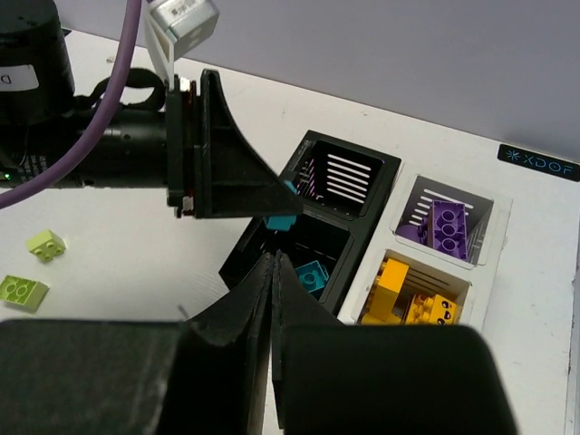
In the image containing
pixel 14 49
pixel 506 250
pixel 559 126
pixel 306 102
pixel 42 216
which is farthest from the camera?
pixel 306 102

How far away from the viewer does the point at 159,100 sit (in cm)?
25.1

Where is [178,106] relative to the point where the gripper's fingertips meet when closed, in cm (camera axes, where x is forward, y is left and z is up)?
(8.3, 6.8, 9.3)

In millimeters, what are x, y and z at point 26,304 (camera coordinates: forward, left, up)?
(428, 322, -99)

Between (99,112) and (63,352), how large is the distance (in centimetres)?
18.1

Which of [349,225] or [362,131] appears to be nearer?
[349,225]

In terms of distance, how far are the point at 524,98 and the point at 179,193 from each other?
18.72 inches

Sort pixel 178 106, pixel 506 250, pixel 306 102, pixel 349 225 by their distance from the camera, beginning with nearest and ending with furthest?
pixel 178 106
pixel 349 225
pixel 506 250
pixel 306 102

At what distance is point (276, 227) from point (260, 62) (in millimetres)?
423

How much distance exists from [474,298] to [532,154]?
34.8 centimetres

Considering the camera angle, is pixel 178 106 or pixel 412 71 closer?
pixel 178 106

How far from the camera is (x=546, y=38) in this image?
0.405 meters

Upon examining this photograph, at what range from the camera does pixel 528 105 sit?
47.4cm

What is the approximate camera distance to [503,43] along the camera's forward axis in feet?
1.406

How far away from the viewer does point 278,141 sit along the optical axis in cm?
55.9

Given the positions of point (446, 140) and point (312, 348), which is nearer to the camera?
point (312, 348)

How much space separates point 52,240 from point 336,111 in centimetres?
45.7

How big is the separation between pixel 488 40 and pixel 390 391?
52.3 centimetres

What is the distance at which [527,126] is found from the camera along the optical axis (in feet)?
1.635

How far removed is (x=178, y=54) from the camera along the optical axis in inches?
9.27

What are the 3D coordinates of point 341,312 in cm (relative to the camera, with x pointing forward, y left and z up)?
(28.9, -4.1, -7.3)

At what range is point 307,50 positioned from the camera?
556 mm

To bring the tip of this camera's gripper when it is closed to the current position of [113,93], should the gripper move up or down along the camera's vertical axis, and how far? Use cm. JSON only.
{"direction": "up", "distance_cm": 8.2}

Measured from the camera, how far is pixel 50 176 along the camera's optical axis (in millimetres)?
184

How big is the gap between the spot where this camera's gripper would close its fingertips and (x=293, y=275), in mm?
33

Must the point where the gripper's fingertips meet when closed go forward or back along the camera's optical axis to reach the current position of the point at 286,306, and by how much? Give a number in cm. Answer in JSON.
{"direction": "back", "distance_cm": 6.0}

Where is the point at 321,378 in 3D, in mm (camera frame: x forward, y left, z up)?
(31, -3, -14)
